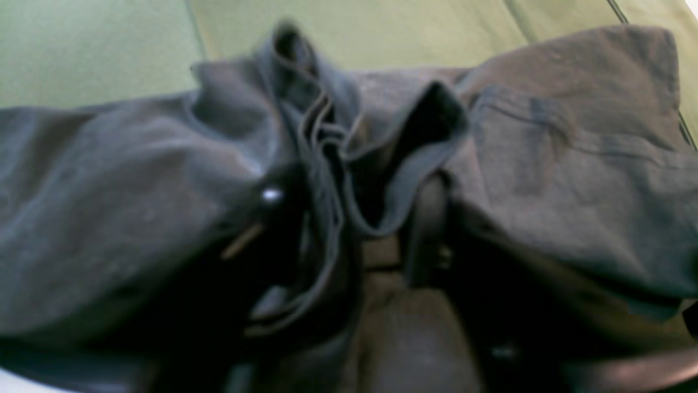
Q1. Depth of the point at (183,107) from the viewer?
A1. Its depth is about 14.1 centimeters.

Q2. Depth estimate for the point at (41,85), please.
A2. Roughly 15.0 centimeters.

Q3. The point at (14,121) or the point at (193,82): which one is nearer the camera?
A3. That's the point at (14,121).

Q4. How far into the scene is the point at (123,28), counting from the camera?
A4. It's roughly 16.8 centimeters from the lens.

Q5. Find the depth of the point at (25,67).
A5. Approximately 15.0 centimeters.

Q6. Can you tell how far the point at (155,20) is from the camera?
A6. Looks like 17.4 centimeters.

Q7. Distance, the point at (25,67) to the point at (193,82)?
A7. It's about 8.3 centimeters.

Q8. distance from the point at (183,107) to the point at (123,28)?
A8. 7.9 centimeters or so.

